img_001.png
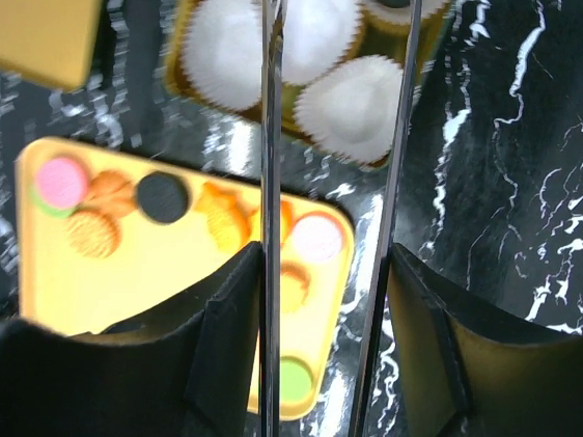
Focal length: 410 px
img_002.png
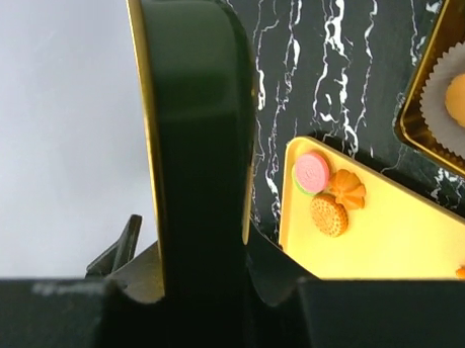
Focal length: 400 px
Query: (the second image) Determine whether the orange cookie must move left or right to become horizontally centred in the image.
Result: Left
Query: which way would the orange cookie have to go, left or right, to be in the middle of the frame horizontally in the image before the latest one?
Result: Right
